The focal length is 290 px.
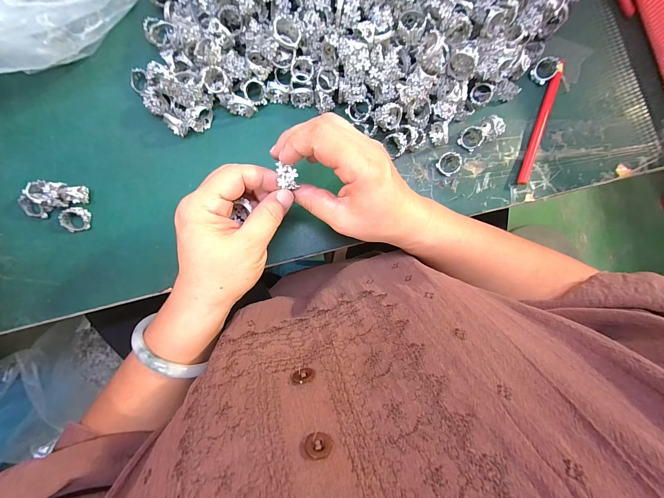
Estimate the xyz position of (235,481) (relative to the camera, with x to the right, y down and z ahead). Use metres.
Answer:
(-0.043, 0.105, 0.132)

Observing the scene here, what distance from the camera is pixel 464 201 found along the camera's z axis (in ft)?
1.00

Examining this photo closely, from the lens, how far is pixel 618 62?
12.51 inches

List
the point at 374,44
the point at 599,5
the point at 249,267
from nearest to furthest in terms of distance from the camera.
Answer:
1. the point at 249,267
2. the point at 374,44
3. the point at 599,5

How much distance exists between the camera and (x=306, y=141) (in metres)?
0.19

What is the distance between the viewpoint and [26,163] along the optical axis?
0.28 metres

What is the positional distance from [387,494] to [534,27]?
389 mm

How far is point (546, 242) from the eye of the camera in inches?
39.81

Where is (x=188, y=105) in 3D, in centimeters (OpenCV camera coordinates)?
(-13.3, -13.3, 27.1)

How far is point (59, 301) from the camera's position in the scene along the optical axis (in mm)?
273

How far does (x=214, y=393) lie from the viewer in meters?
0.17

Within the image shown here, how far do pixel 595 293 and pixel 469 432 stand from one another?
0.17 m

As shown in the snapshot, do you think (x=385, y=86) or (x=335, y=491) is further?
(x=385, y=86)

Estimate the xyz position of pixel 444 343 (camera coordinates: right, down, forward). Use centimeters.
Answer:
(6.3, 5.3, 16.2)

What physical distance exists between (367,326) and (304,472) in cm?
8.5

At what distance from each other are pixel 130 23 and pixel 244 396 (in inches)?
14.28

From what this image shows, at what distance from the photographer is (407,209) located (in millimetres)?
219

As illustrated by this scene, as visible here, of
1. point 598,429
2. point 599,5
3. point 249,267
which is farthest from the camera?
point 599,5

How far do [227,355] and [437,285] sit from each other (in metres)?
0.15

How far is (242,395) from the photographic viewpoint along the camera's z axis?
161mm

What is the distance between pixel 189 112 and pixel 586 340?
0.34m

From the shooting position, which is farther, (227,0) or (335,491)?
(227,0)

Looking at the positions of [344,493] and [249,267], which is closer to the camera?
[344,493]
